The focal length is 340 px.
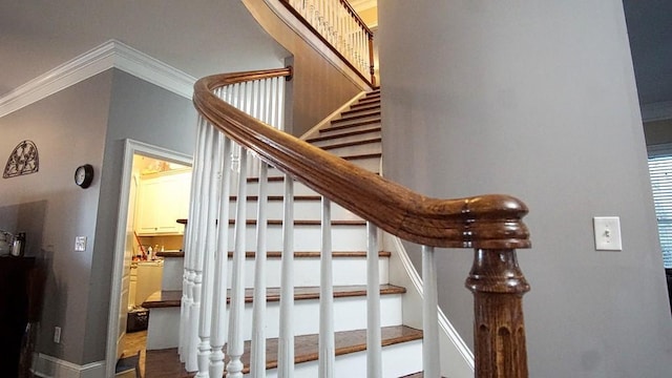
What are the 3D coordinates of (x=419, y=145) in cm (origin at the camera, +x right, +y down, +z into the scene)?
(45, -23, 183)

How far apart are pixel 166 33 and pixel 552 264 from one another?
323 centimetres

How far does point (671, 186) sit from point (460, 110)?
3.76m

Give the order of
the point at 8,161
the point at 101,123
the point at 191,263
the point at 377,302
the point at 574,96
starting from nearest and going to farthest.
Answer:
the point at 377,302 → the point at 191,263 → the point at 574,96 → the point at 101,123 → the point at 8,161

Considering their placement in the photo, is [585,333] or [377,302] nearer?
[377,302]

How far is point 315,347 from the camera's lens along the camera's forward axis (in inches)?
50.9

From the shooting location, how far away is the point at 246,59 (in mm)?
3463

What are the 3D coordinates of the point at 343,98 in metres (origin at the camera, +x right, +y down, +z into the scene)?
(0.11, -1.21, 4.55)

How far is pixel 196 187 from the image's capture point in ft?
4.16

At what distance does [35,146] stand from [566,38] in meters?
4.63

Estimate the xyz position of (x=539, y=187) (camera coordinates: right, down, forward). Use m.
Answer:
(0.84, -0.01, 1.41)

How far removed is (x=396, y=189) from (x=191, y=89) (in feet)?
12.2

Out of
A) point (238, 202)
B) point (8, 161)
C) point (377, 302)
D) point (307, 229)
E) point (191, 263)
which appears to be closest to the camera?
point (377, 302)

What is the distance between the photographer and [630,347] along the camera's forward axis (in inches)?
47.0

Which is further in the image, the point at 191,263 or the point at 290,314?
the point at 191,263

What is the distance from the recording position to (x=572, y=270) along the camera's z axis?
1.31 meters

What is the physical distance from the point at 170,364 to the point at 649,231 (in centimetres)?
172

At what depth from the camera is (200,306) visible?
99cm

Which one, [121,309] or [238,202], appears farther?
[121,309]

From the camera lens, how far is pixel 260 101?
327 cm

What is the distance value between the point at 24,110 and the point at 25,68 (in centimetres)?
68

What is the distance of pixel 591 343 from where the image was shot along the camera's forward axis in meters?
1.25

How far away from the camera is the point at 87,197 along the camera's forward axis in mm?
2920
